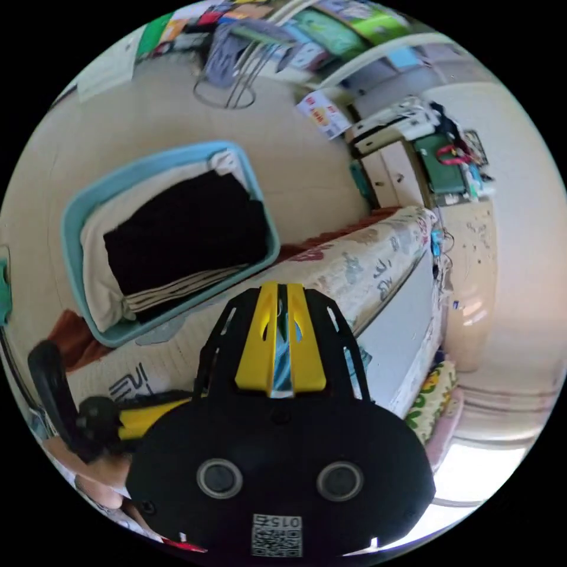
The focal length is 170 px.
What is the distance between the point at 258,263 and the point at 345,274, measured point to point (millimeters)? A rough figure will do.

246 millimetres

Tell me the distance between the camera and the point at 327,282. (in millimeters) A rough figure will do.

352 millimetres

delta depth the point at 258,263 vs the point at 364,345 (millimeters)? A rough figure will do.

106 millimetres

For the log: distance between the point at 327,282 and the point at 364,340 (millimeters)? A rough figure will do.

182 millimetres

Camera distance of the point at 364,340 (millimeters)? A rough figure will do.

379 millimetres

What distance is the point at 345,274 from the camera at (millimeters)? A rough figure will do.

381 millimetres

